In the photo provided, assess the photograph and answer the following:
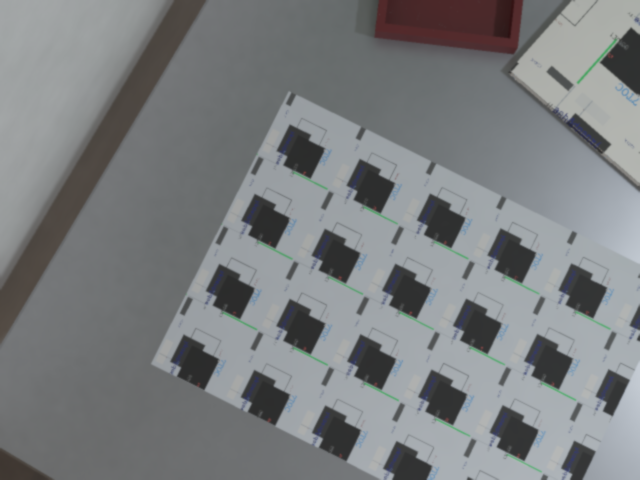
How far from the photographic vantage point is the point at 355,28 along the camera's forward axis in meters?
1.000

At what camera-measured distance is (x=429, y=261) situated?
3.238 ft

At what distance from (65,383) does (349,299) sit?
0.202 metres

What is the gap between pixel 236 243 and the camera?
0.988 m

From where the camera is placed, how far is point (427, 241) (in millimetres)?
988

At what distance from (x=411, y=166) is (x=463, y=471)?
0.211m

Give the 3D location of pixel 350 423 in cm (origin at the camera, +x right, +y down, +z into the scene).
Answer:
(2.1, 12.5, 97.8)

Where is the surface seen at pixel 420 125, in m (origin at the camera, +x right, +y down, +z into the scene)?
(0.069, -0.079, 0.995)

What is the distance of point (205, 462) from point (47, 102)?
0.886ft

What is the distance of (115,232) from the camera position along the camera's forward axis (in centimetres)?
98.9

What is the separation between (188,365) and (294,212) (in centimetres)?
12.7

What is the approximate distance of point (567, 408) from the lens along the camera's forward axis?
97.9cm

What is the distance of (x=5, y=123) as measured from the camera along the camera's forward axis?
81.5 cm

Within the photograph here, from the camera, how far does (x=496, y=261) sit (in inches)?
38.86

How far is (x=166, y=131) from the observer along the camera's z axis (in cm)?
99.4

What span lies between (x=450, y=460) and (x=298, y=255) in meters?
0.173

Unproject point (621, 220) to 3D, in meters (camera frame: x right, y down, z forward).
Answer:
(0.207, -0.013, 0.990)

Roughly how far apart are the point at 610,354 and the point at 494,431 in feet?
0.312
